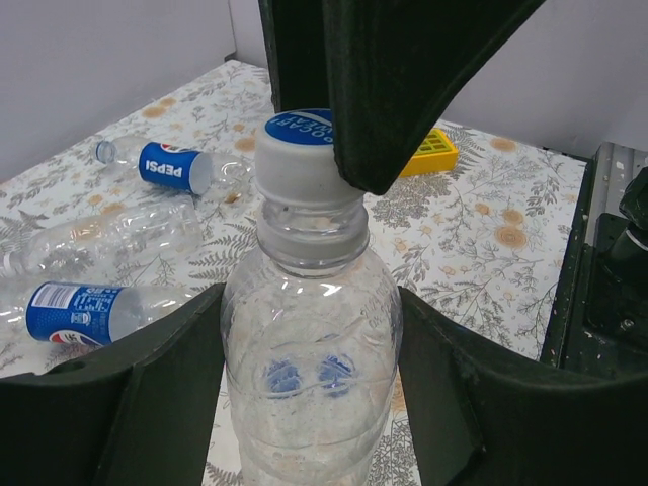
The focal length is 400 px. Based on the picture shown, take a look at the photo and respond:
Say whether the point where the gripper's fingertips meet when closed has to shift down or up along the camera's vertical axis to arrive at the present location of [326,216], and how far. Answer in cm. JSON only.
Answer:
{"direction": "up", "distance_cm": 2.5}

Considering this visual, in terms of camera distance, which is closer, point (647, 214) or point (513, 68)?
point (647, 214)

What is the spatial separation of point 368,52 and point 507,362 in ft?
0.218

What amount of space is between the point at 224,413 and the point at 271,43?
0.321 meters

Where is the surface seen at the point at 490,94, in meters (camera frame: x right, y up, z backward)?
(0.299, 0.261, -0.676)

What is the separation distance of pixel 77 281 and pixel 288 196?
1.419ft

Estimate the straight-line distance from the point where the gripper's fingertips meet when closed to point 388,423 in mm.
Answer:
241

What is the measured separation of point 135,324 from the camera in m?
0.360

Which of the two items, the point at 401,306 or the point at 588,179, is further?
the point at 588,179

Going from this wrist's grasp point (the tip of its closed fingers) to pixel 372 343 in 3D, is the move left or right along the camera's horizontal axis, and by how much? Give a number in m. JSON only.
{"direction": "right", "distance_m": 0.018}

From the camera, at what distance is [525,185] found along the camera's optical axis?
0.569 m

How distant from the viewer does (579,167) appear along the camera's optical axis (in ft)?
1.972

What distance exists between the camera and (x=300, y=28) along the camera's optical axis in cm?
10.0

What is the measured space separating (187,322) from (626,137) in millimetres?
763

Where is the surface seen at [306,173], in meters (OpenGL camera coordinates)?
(-0.002, 0.016, -0.089)

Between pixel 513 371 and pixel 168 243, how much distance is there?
457 mm

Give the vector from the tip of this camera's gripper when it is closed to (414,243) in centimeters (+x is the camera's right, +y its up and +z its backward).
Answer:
(12.2, 2.2, -33.7)

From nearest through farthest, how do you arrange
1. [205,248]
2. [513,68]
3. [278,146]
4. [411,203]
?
1. [278,146]
2. [205,248]
3. [411,203]
4. [513,68]

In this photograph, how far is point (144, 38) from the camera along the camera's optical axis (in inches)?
26.89

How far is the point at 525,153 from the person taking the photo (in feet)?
2.052

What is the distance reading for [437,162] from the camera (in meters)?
0.573

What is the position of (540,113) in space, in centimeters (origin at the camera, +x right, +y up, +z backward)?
(37.5, 22.2, -65.8)

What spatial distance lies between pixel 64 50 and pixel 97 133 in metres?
0.124

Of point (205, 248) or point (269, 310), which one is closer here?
point (269, 310)

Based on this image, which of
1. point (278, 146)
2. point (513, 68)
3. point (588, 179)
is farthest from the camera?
point (513, 68)

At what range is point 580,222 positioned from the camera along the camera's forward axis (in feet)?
1.701

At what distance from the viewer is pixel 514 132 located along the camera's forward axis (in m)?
0.693
